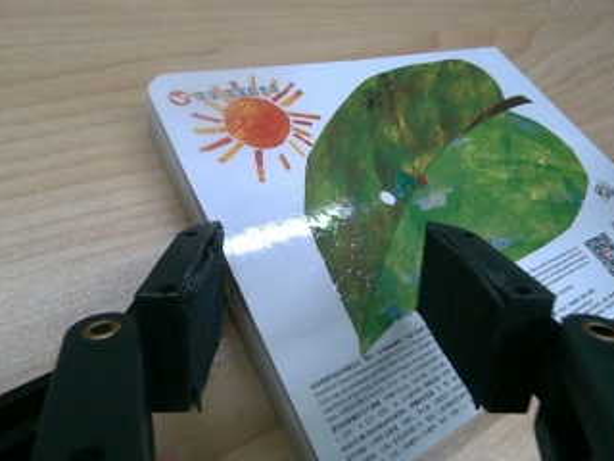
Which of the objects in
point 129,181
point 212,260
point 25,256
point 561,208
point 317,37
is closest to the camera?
point 212,260

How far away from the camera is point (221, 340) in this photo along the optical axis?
0.107 meters

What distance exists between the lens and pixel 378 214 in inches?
4.72

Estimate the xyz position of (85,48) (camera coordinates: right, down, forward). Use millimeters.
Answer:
(-82, -67, 148)

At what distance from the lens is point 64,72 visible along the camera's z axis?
13.9 centimetres

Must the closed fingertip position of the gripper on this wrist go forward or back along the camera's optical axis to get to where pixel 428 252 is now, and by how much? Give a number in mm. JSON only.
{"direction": "back", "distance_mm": 18}

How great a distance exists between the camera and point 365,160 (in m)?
0.135

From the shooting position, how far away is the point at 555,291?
0.410 feet

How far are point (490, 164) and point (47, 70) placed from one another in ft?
0.537

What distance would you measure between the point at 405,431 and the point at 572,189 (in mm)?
129

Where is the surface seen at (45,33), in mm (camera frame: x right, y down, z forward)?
(-96, -72, 145)

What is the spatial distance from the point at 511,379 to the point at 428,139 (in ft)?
0.340

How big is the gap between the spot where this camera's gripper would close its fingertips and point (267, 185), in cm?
2.3

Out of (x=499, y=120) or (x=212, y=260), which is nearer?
(x=212, y=260)

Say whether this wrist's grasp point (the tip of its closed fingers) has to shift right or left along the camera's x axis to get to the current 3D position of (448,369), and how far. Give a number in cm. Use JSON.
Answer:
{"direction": "right", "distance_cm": 2.9}

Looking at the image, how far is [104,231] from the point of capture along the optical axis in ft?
0.375

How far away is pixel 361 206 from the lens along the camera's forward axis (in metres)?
0.119

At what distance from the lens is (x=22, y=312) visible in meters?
0.097

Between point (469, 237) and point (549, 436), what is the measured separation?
0.129ft

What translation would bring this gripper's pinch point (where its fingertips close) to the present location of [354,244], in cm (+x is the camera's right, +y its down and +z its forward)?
(0.9, -0.3, -0.5)

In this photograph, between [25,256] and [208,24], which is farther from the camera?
[208,24]

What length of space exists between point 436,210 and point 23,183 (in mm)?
122

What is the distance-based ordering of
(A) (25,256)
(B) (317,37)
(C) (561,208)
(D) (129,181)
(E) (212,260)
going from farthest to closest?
(B) (317,37) > (C) (561,208) > (D) (129,181) > (A) (25,256) > (E) (212,260)

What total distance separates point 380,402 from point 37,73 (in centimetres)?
14.8

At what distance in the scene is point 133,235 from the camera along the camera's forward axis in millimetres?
117

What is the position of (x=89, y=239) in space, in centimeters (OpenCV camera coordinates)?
(-6.1, 0.2, 11.2)

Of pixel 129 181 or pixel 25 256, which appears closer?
pixel 25 256
